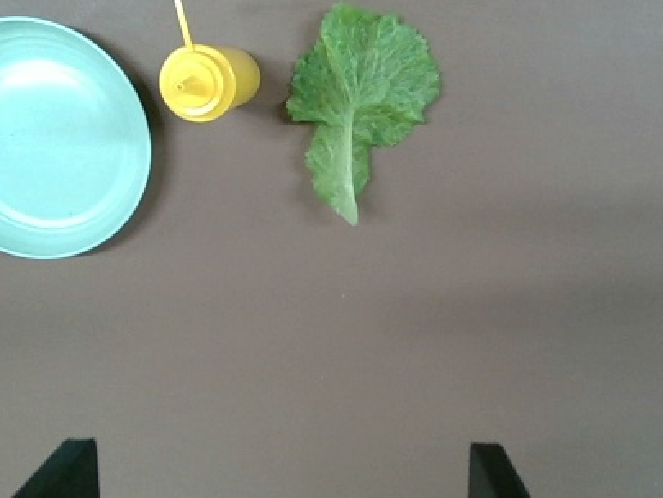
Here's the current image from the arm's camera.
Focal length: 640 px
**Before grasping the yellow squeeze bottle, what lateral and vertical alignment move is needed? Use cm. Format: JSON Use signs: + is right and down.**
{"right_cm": -6.3, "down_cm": -12.2}

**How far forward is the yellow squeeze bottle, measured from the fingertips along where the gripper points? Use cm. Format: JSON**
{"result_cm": 23.6}

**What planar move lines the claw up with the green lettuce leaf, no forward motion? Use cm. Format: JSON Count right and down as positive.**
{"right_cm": 4.2, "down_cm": -13.4}

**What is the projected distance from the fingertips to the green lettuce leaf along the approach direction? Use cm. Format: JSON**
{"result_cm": 36.5}

